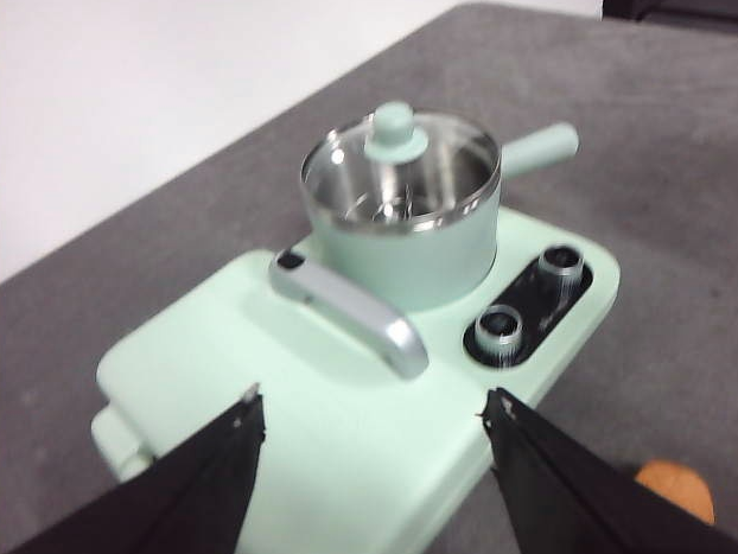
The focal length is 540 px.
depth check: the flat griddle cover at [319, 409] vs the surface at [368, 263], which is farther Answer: surface at [368, 263]
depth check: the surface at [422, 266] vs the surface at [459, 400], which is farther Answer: surface at [422, 266]
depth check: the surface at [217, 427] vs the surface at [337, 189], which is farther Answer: surface at [337, 189]
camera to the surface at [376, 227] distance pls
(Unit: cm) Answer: 37.5
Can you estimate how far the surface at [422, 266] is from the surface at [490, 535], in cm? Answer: 18.8
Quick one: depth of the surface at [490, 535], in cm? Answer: 35.7
